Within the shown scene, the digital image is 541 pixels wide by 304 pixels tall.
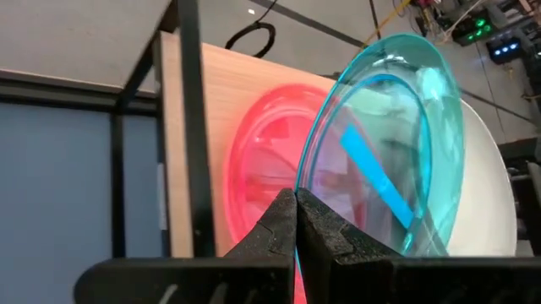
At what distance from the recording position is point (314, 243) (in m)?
0.07

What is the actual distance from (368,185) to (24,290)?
24.7 cm

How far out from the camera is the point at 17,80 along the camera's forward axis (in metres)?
0.21

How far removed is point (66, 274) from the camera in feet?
0.68

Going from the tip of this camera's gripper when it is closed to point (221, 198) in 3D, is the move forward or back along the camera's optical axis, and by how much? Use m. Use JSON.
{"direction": "forward", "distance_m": 0.040}

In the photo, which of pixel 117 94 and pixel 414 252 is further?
pixel 117 94

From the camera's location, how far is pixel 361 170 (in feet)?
0.50

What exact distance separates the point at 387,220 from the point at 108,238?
0.22 m

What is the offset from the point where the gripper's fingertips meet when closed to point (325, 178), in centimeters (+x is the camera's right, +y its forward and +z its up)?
(1.7, 2.9, 0.7)

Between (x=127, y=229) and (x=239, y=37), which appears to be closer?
(x=127, y=229)

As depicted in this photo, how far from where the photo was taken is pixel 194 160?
11.8 centimetres

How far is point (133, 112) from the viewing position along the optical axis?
264mm

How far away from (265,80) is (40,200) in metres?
0.20

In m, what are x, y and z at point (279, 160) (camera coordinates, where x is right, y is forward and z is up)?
(0.004, 0.172, -0.004)

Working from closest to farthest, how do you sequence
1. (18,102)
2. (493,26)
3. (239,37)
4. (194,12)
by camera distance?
(194,12), (18,102), (239,37), (493,26)

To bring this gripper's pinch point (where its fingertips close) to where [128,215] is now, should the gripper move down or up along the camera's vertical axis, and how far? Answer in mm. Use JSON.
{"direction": "down", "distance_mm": 35}

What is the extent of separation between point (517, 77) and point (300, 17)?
15.674 ft

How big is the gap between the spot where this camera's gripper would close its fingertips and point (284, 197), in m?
0.02

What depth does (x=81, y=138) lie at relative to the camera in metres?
0.23

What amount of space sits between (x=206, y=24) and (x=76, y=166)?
1.27 metres

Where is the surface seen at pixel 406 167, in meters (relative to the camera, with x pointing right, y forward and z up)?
(0.082, 0.168, -0.008)

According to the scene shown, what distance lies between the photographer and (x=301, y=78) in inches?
8.45

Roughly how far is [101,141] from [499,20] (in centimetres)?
478.1

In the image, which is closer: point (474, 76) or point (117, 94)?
point (117, 94)

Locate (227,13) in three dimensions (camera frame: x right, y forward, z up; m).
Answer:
(-0.232, 1.410, 0.731)

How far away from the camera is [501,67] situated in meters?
4.39

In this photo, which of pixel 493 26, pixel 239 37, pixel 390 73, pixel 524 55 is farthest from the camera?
pixel 524 55
